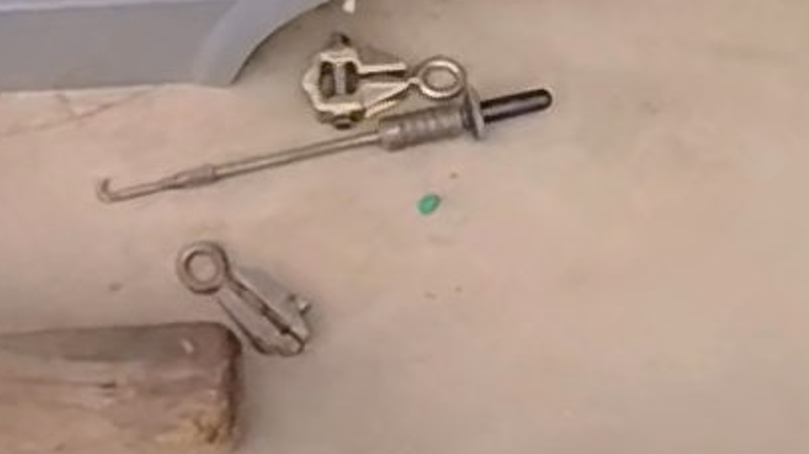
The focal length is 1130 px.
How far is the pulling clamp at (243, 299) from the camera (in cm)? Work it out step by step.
Edge pixels: (176, 256), (308, 343)
Physical span ≈ 19.4 cm
Span in pixels = √((308 − 176)² + (343 − 256)²) = 158 px
Depth = focal length × physical span ÷ span in pixels = 1130 × 19.4 ÷ 158 = 138.7 cm
